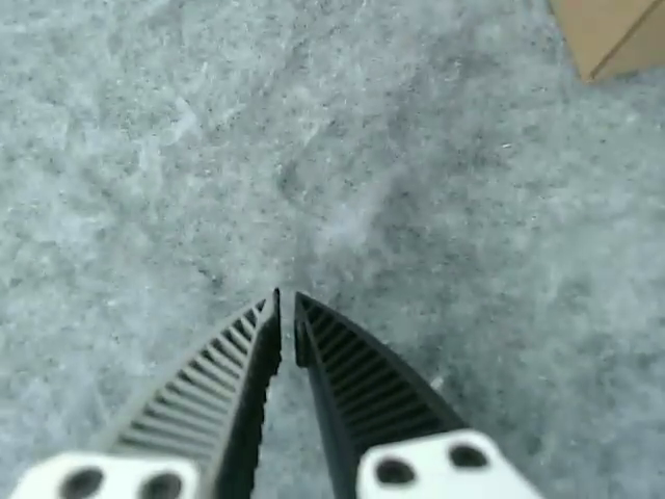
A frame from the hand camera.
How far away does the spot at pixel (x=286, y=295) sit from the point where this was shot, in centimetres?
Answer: about 15 centimeters
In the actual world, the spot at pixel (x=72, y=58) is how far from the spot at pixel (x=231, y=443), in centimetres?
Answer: about 16 centimeters
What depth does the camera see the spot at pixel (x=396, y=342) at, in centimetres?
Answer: about 15 centimeters
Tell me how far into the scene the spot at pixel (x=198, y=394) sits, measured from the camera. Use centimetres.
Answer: about 9 centimeters
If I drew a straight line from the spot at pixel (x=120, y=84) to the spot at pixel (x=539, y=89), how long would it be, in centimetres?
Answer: about 15 centimeters
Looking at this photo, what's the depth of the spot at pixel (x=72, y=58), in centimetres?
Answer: about 18 centimeters
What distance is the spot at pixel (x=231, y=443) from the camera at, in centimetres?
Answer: about 8 centimeters
